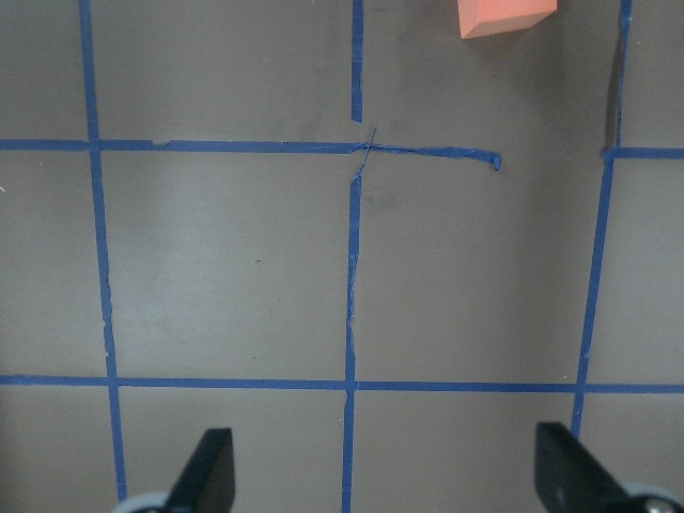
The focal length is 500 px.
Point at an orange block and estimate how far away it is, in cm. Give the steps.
Pixel: (478, 21)
Edges: (460, 19), (541, 19)
Size in pixels = 541 - 460 = 81 px
True size ~ 6.6 cm
Distance from the camera = focal length * true size / size in pixels = 500 * 6.6 / 81 = 40.7 cm
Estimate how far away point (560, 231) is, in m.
0.478
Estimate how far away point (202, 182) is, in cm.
47.1
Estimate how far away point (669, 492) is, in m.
0.533
